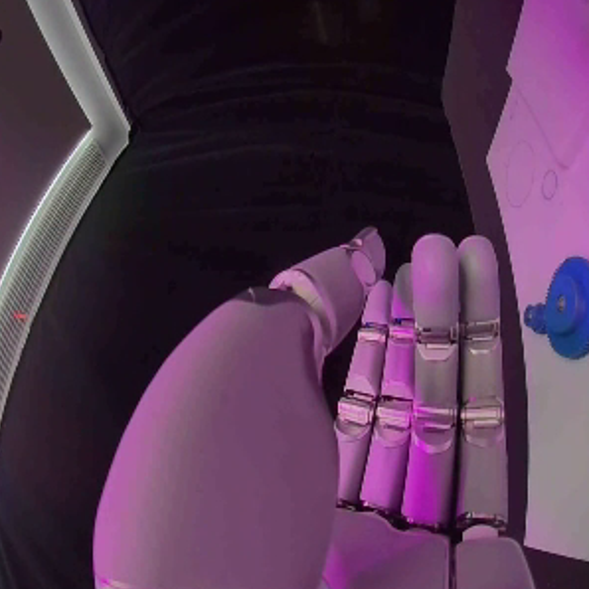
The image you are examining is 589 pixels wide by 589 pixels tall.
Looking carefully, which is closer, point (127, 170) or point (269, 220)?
point (269, 220)

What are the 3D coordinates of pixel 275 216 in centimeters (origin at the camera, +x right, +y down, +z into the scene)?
(-6.1, -20.3, 85.9)

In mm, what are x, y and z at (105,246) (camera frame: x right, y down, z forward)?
(-834, -201, 1031)

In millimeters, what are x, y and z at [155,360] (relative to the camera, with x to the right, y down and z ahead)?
(-411, 143, 716)

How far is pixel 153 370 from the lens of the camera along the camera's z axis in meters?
0.704

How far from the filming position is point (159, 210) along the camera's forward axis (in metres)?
1.030

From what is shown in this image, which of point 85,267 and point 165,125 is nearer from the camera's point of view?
point 85,267

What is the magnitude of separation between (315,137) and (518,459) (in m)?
1.019

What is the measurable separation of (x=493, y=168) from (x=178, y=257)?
0.877m

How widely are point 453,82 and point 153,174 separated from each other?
1238 mm

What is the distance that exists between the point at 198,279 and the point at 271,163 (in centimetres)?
44.9

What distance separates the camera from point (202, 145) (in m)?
1.163

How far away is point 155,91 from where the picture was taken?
4.459 feet

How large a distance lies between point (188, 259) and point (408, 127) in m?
0.861

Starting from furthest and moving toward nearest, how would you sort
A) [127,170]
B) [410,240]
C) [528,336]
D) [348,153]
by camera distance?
[127,170]
[348,153]
[410,240]
[528,336]

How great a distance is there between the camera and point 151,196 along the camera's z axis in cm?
109.4

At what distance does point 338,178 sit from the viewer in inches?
34.44

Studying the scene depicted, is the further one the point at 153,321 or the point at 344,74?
the point at 344,74

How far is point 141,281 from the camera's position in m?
0.871

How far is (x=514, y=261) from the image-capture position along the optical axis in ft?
0.786

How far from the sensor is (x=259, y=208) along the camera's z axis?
35.07 inches

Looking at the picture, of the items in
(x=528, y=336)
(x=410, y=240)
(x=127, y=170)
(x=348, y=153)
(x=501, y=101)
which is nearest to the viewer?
(x=528, y=336)

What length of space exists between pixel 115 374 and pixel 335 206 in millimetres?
814
